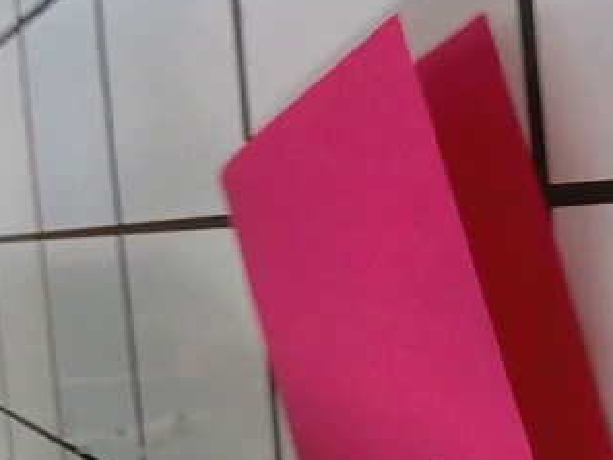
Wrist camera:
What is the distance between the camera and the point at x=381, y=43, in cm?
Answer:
13.0 cm
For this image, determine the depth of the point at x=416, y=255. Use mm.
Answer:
136 mm
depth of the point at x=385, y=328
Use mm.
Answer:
150 mm
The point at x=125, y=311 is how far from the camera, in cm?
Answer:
30.3 cm
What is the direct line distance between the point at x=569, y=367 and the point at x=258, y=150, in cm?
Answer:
8.5 cm
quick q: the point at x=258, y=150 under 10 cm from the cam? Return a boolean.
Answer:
false
